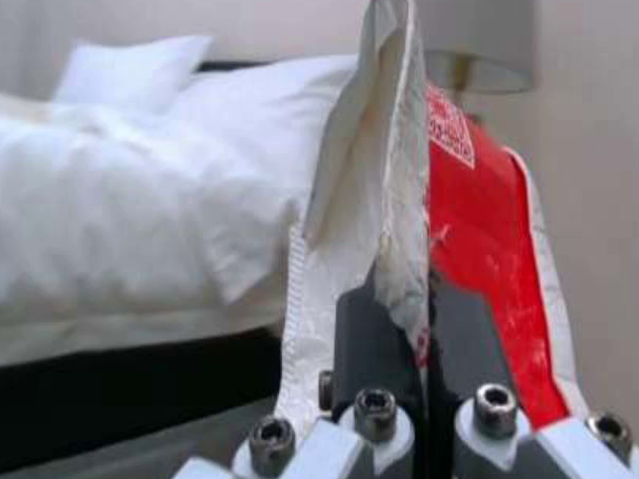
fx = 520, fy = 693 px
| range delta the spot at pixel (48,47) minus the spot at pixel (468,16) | 1532 mm |
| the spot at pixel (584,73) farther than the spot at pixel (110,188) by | 359 mm |
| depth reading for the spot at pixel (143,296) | 816 mm |
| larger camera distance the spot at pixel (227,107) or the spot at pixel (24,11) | The spot at pixel (24,11) |
